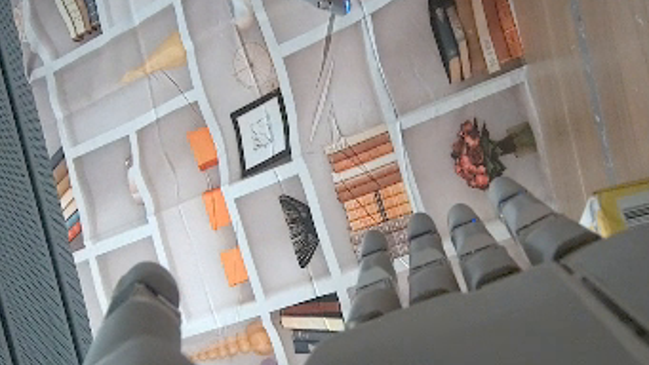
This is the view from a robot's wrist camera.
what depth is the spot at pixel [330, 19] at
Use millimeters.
It's 654 mm away.

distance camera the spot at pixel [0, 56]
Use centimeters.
It's 156 cm away.

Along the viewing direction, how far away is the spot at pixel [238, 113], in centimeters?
Roughly 72 cm from the viewpoint.

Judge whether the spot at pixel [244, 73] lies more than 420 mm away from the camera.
Yes

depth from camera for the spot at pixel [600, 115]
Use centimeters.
The spot at pixel [600, 115] sits about 30 cm away.

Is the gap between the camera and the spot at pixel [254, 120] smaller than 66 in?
Yes

